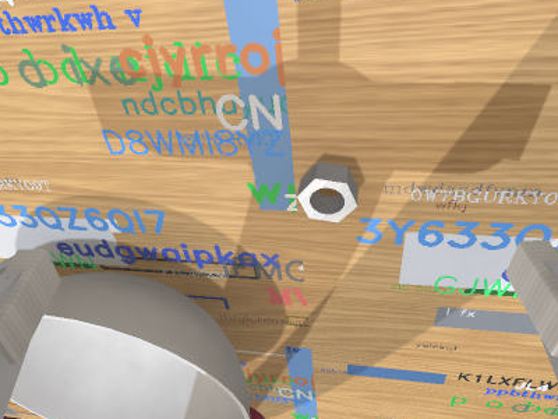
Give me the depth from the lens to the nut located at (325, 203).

9 inches

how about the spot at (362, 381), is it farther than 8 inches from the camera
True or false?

true

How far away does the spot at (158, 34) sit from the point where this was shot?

7 inches

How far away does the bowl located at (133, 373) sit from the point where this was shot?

14 inches

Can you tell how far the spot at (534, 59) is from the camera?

6 inches

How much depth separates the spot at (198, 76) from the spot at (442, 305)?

3 inches

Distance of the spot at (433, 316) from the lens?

11 inches

